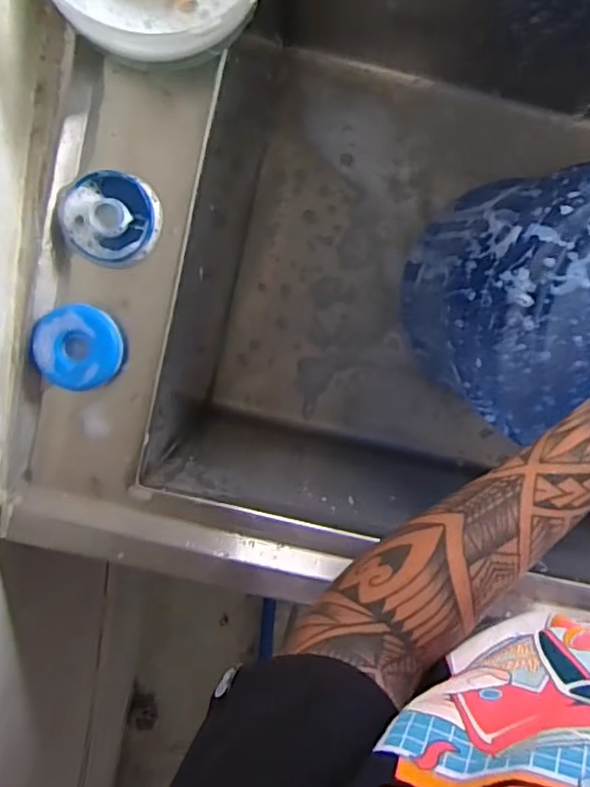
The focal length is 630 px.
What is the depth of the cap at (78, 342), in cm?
42.1
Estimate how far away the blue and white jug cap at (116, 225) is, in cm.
41.4
